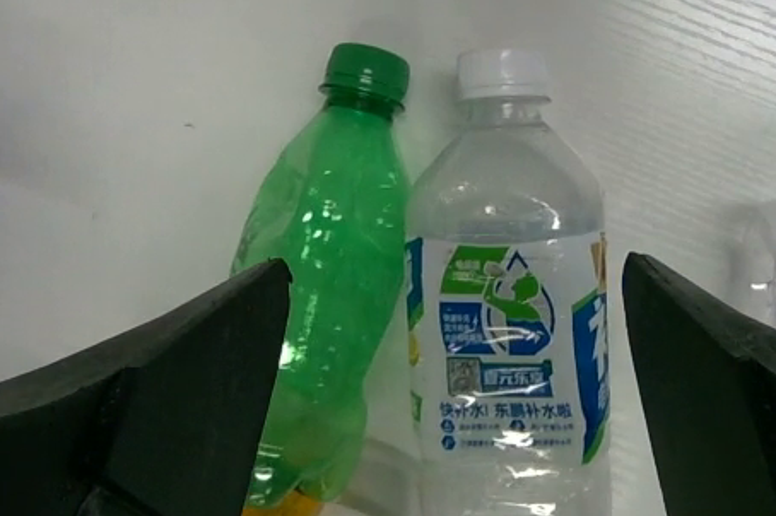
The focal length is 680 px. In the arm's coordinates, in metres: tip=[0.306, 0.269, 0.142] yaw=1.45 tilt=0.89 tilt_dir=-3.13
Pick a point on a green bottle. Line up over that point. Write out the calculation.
Green bottle: pixel (329, 211)
Going straight down, the gripper lands at: (489, 252)
Error right in the picture ≈ -0.057 m
Error up in the picture ≈ 0.012 m
Picture right, in the arm's axes = (cos(yaw), sin(yaw)) = (cos(1.45), sin(1.45)) = (0.121, 0.993)
Picture up, in the arm's axes = (-sin(yaw), cos(yaw)) = (-0.993, 0.121)
Move = error right × picture right + error up × picture up = -0.057 × (0.121, 0.993) + 0.012 × (-0.993, 0.121) = (-0.019, -0.055) m
Goal = tip + move = (0.306, 0.269) + (-0.019, -0.055) = (0.287, 0.214) m
Distance to move = √((-0.019)² + (-0.055)²) = 0.058 m
Lined up to begin with (within 0.02 m)? 0.058 ≥ 0.02, so no
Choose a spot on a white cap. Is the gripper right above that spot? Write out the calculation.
White cap: pixel (493, 74)
Going straight down, the gripper lands at: (489, 252)
Error right in the picture ≈ -0.001 m
Error up in the picture ≈ 0.055 m
Picture right, in the arm's axes = (cos(yaw), sin(yaw)) = (cos(1.45), sin(1.45)) = (0.121, 0.993)
Picture up, in the arm's axes = (-sin(yaw), cos(yaw)) = (-0.993, 0.121)
Move = error right × picture right + error up × picture up = -0.001 × (0.121, 0.993) + 0.055 × (-0.993, 0.121) = (-0.055, 0.006) m
Goal = tip + move = (0.306, 0.269) + (-0.055, 0.006) = (0.251, 0.275) m
Distance to move = √((-0.055)² + 0.006²) = 0.055 m
Lined up (within 0.02 m)? 0.055 ≥ 0.02, so no
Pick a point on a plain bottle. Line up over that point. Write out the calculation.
Plain bottle: pixel (506, 207)
Going straight down, the gripper lands at: (489, 252)
Error right in the picture ≈ 0.005 m
Error up in the picture ≈ 0.013 m
Picture right, in the arm's axes = (cos(yaw), sin(yaw)) = (cos(1.45), sin(1.45)) = (0.121, 0.993)
Picture up, in the arm's axes = (-sin(yaw), cos(yaw)) = (-0.993, 0.121)
Move = error right × picture right + error up × picture up = 0.005 × (0.121, 0.993) + 0.013 × (-0.993, 0.121) = (-0.012, 0.007) m
Goal = tip + move = (0.306, 0.269) + (-0.012, 0.007) = (0.294, 0.276) m
Distance to move = √((-0.012)² + 0.007²) = 0.014 m
Lined up to begin with (within 0.02 m)? 0.014 < 0.02, so yes
